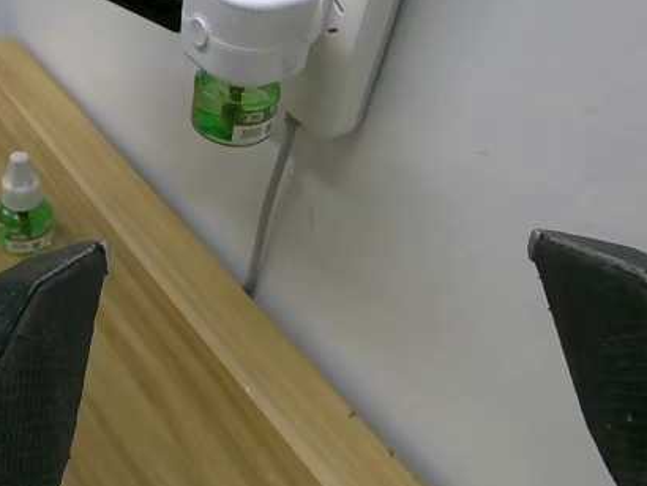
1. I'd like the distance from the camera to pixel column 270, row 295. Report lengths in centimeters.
46.6 centimetres
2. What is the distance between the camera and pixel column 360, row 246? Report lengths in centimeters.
38.9 centimetres
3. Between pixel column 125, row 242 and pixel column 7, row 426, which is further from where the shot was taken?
pixel column 125, row 242
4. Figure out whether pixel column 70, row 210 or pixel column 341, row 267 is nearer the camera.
pixel column 341, row 267
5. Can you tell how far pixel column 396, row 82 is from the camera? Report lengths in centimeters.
33.0 centimetres
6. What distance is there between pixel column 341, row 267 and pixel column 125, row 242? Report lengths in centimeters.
17.8 centimetres
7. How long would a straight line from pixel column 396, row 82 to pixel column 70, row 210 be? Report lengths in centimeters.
29.4 centimetres
